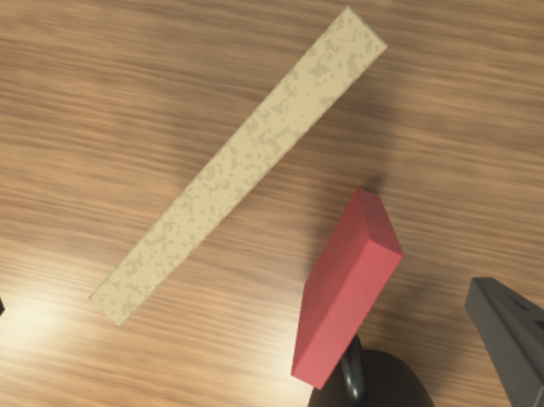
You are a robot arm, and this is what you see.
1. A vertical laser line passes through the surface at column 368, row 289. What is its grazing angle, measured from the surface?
90°
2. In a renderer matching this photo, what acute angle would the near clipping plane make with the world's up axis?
73°
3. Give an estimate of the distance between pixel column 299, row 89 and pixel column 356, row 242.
76 mm
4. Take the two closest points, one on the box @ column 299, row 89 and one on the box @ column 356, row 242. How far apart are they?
46 mm
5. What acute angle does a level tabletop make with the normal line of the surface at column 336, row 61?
90°
